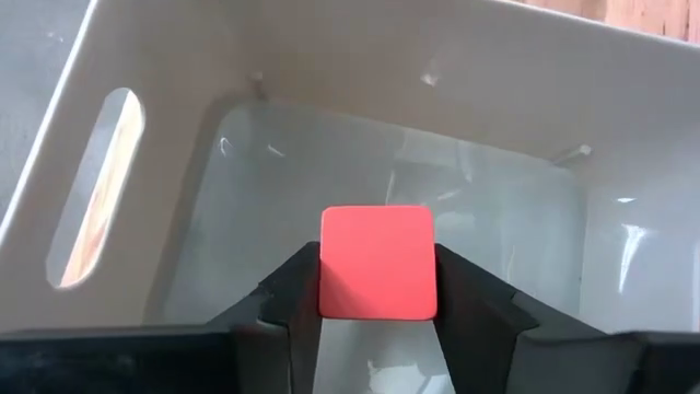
> Would you say the spot at (452, 263) sits under 14 centimetres away from the camera?
yes
> Which sits closer to the camera, the red cube near (376, 263) or the spot at (440, 212), in this frame?
red cube near (376, 263)
> How far away does the spot at (536, 226) sit from the point where this was shot in cm?
15.9
> I want to know how far the red cube near (376, 263) is from the spot at (193, 51). (in cm)
9.8
> closer to camera: the spot at (193, 51) or the spot at (69, 45)?
spot at (193, 51)
> Has the spot at (606, 186) got more than 30 centimetres of space between it and the camera?
no
> what is distance of the spot at (299, 303) to the camera
(in cm)
7.1
> What's the distance between the spot at (536, 226) and the spot at (440, 212) in cm?
4.4
